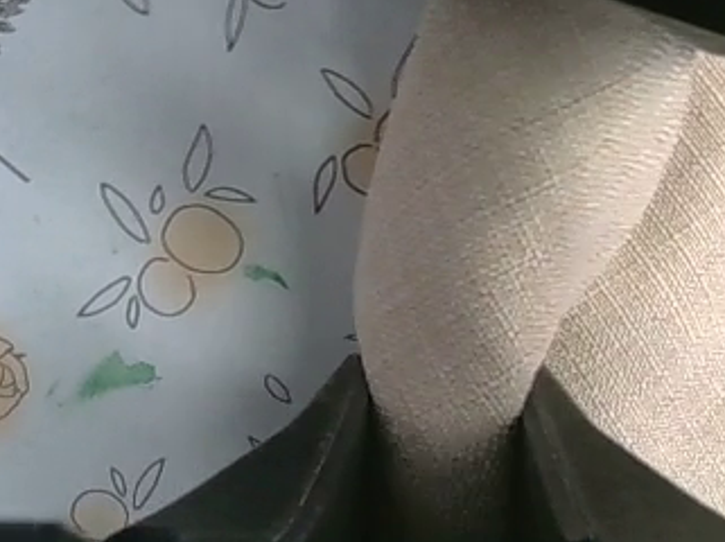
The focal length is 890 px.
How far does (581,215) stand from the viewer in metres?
0.118

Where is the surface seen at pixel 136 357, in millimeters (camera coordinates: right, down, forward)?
(-37, 14, 151)

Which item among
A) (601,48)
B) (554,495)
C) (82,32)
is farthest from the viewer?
(82,32)

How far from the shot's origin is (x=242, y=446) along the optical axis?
0.512 ft

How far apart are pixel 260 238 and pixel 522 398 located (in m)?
0.053

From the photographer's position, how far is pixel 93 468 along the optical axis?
155mm

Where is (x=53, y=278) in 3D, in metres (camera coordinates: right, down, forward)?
(-0.049, 0.001, 0.147)

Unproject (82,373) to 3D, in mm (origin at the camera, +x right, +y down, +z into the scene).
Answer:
(-46, 17, 151)

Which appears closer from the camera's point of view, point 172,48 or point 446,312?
point 446,312

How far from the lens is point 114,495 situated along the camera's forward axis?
15.6 centimetres

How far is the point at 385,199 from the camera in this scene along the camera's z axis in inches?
4.79

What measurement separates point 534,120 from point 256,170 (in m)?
0.052

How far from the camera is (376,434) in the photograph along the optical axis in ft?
0.396

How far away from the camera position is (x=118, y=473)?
6.11 inches

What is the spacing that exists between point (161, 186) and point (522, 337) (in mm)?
64

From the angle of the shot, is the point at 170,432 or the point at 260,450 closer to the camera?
the point at 260,450

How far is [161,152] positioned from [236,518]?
77 millimetres

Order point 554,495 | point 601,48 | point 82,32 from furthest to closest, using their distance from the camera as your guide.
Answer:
1. point 82,32
2. point 601,48
3. point 554,495

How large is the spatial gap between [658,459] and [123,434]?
97mm

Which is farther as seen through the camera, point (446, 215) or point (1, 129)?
point (1, 129)

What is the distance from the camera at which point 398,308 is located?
4.73 inches

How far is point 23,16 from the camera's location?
0.455 feet

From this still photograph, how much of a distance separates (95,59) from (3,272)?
0.037m
